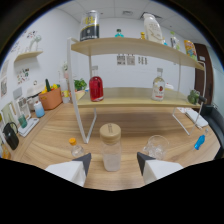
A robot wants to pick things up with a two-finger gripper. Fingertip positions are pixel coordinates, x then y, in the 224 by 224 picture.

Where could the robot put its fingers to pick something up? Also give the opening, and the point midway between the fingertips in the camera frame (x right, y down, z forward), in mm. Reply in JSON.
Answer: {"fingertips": [[95, 142], [125, 140]], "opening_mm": 59, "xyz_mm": [-3, 58, 166]}

